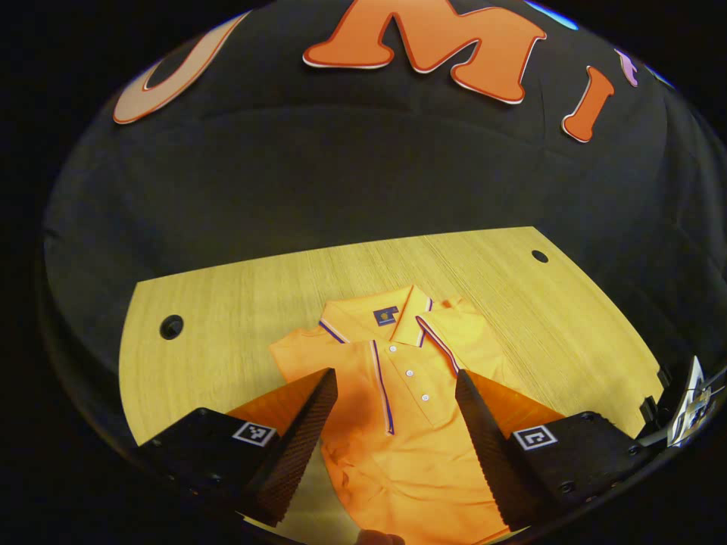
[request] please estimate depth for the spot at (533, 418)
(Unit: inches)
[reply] That's 2.7 in.
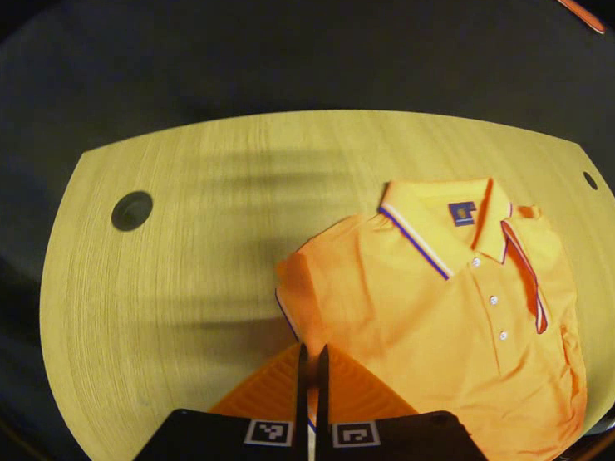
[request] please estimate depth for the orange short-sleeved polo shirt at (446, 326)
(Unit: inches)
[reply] That's 7.5 in.
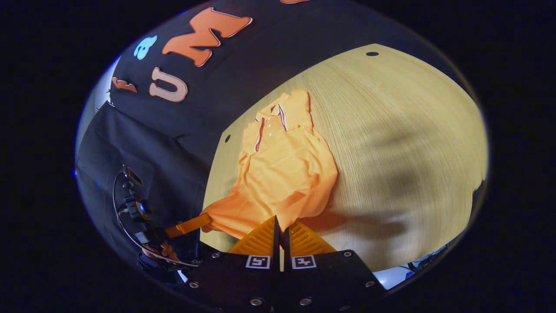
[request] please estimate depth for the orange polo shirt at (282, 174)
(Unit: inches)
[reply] That's 12.1 in.
